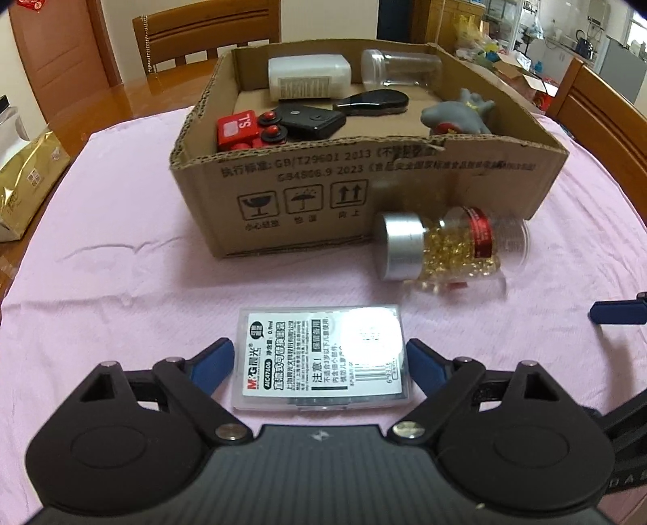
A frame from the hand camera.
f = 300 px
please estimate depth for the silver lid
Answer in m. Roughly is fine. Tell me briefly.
Close to 0.15 m.
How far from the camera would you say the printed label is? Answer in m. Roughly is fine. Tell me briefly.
Approximately 0.14 m.
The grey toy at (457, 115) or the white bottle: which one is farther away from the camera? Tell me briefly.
The white bottle, by depth.
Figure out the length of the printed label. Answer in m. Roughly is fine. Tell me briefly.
Around 0.08 m, longest side.
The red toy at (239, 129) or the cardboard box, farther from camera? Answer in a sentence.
The farther one is the red toy.
